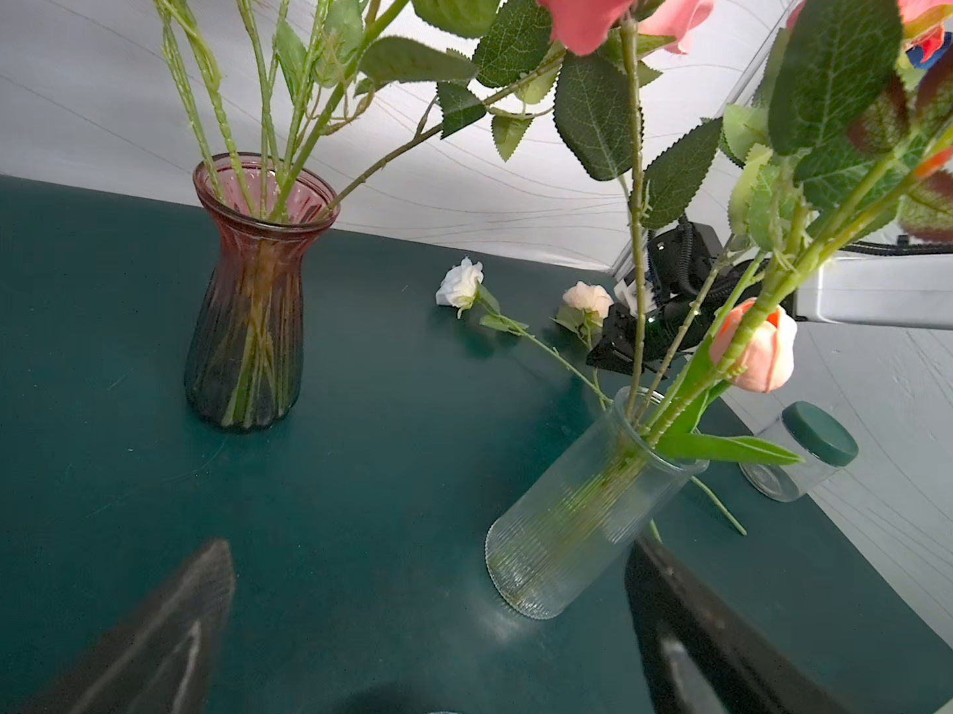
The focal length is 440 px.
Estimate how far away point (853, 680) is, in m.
0.442
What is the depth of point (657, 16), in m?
0.233
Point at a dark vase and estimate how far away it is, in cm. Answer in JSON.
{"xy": [242, 376], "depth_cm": 37.2}
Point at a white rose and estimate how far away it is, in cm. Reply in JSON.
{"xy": [461, 280], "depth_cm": 64.7}
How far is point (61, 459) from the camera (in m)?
0.340
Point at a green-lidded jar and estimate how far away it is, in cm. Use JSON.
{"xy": [803, 431], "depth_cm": 56.7}
